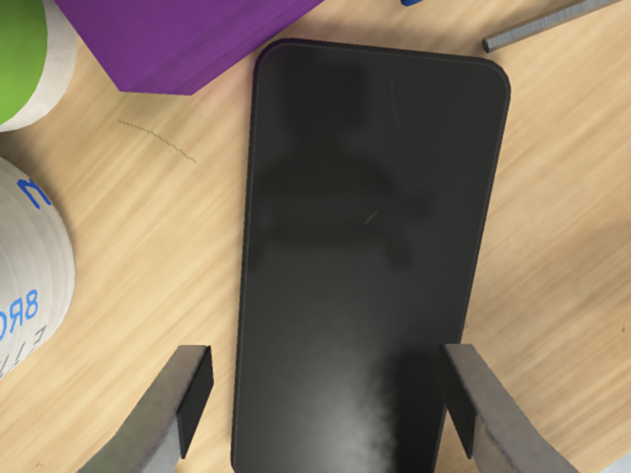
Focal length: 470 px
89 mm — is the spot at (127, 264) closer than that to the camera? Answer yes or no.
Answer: no
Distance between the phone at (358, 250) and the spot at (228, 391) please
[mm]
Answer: 69 mm
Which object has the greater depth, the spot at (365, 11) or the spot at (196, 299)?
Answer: the spot at (196, 299)
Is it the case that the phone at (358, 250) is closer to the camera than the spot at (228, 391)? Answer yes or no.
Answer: yes
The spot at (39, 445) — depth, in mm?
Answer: 170 mm
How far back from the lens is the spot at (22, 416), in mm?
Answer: 166 mm
